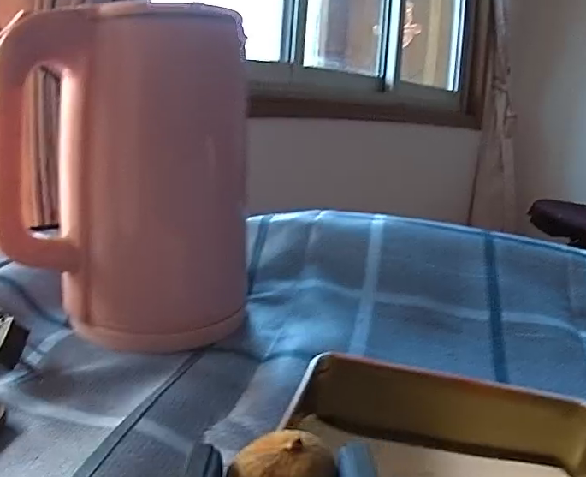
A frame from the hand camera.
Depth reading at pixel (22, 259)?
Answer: Approximately 29.4 centimetres.
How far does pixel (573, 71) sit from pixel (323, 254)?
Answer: Best guess: 240.8 centimetres.
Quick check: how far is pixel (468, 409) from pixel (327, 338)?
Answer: Looks like 12.6 centimetres.
